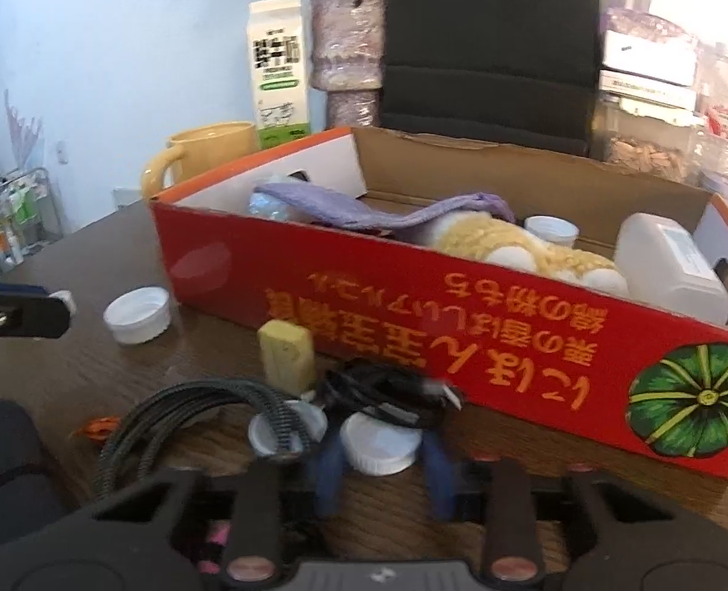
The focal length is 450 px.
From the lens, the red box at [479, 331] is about 167 mm away.
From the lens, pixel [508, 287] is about 151 mm away.
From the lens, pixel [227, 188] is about 287 mm away.
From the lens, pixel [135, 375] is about 215 mm away.
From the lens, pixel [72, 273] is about 337 mm away.
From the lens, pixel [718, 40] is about 360 mm away.
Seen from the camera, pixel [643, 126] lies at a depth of 384 mm.
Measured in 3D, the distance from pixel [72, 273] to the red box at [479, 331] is 350 mm.
